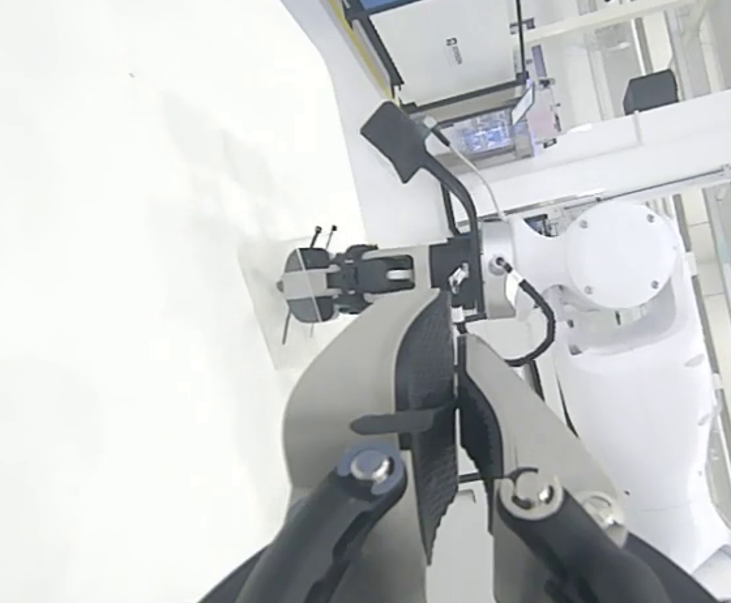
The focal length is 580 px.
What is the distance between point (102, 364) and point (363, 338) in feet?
0.730

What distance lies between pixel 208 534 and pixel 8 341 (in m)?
0.157

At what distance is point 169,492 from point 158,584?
0.043 meters

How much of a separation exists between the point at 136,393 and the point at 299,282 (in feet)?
0.496

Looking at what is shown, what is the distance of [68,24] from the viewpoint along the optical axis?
317mm

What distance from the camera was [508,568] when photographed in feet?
0.280

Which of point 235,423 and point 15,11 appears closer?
point 15,11

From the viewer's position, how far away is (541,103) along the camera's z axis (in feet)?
10.886

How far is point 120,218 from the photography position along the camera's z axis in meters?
0.329

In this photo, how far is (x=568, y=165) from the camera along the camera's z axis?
3149mm

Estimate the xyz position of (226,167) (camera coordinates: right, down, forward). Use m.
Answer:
(-0.099, -0.101, 0.456)

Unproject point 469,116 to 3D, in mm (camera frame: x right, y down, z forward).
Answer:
(606, -1017, 3149)

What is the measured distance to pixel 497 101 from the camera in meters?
3.034

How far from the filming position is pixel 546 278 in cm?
37.1

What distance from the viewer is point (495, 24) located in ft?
7.991

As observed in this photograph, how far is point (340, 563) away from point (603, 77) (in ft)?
14.767

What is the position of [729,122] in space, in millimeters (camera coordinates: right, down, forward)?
(1913, -933, 2796)

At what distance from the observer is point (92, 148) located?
31.6cm

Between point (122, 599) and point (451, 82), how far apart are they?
9.479 ft
